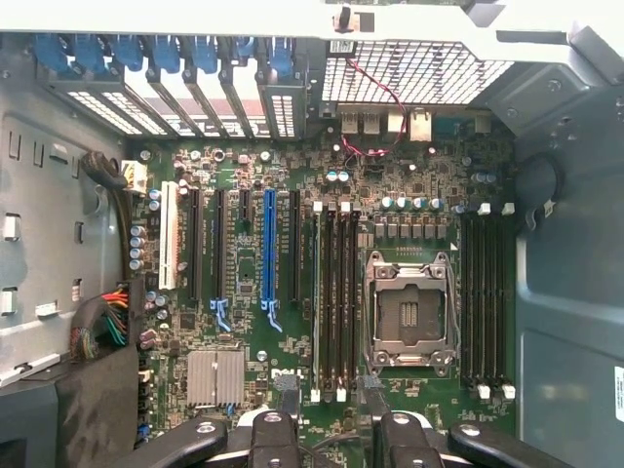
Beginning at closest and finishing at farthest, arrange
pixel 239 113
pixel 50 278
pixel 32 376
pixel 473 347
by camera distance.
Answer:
1. pixel 32 376
2. pixel 50 278
3. pixel 239 113
4. pixel 473 347

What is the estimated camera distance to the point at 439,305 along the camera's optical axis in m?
0.319

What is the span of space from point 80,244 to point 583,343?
340 millimetres

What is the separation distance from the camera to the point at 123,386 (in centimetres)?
26.6

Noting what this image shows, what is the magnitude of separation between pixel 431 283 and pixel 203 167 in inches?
8.34

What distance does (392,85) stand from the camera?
0.258m

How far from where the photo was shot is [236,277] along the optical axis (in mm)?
318

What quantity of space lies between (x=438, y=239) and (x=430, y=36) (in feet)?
0.599

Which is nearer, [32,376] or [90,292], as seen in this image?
[32,376]

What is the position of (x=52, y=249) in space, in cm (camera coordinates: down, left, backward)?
(0.6, 15.7, -23.1)

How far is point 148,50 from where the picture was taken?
0.204 metres

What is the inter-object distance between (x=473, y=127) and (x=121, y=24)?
0.259 meters

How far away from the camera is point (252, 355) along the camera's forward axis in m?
0.316

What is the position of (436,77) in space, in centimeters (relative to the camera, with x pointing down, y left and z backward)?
(-10.4, -8.1, -24.6)

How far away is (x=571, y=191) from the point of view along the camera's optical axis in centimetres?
26.1

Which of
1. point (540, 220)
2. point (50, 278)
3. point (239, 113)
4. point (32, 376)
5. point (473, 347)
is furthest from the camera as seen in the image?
point (473, 347)

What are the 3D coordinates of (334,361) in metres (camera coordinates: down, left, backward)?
(0.101, -0.019, -0.314)

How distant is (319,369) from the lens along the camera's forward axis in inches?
12.31

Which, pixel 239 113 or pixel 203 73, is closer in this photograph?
pixel 203 73

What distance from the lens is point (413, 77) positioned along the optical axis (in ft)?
0.807

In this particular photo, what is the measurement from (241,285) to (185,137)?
131 millimetres

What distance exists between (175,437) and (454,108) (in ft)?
0.954
